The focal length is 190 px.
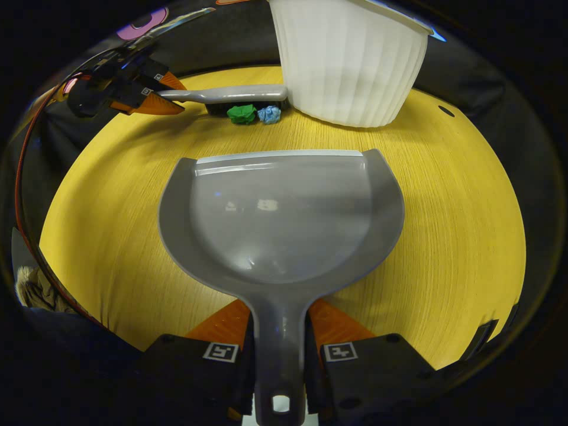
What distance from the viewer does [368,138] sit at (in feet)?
0.66

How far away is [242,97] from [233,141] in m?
0.07

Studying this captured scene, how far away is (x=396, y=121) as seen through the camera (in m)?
0.22

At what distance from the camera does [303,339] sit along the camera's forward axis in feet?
0.26

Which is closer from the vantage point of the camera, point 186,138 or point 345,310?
point 345,310

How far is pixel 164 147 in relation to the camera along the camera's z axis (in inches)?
8.45

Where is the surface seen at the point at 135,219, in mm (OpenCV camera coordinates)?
(-166, 7, 164)

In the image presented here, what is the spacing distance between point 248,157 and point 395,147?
17.8 cm

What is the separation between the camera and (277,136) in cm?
20.5

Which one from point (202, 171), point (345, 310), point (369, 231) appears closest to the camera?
point (345, 310)

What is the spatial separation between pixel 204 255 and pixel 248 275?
4.0 cm

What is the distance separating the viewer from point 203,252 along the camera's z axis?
143 millimetres

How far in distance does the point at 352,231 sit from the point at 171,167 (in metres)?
0.21

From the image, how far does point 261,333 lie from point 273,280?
52 millimetres

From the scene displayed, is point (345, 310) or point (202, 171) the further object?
point (202, 171)

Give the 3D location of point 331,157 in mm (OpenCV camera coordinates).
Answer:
(47, -64, 178)

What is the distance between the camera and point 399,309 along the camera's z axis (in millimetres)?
114

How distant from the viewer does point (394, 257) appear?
0.445 ft

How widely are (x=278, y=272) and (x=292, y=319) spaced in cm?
4.9

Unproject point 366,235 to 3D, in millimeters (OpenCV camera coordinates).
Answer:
(70, 21, 148)

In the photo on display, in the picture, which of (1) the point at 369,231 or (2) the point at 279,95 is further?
(2) the point at 279,95

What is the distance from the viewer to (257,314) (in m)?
0.10

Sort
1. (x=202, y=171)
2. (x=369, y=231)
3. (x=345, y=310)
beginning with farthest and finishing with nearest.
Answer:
(x=202, y=171)
(x=369, y=231)
(x=345, y=310)
